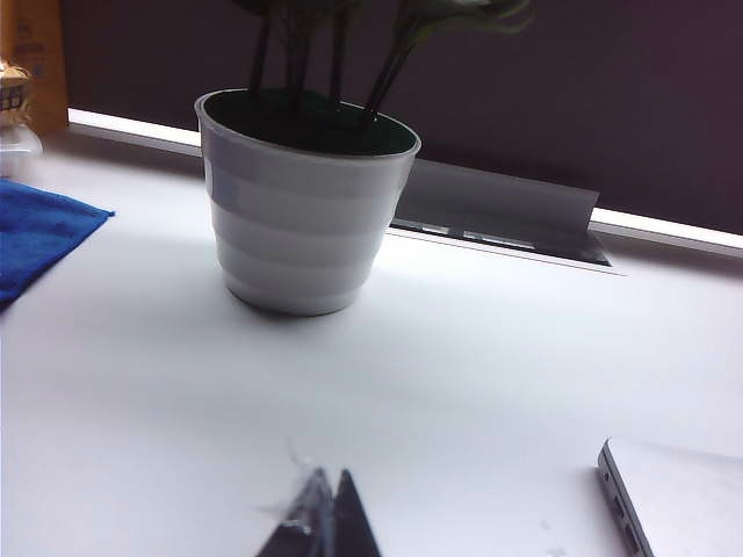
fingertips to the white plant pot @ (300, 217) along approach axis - 25.3 centimetres
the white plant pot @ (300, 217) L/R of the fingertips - left
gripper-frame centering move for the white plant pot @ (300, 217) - left: 4.6 centimetres, then down: 5.1 centimetres
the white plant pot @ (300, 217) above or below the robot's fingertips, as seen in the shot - above
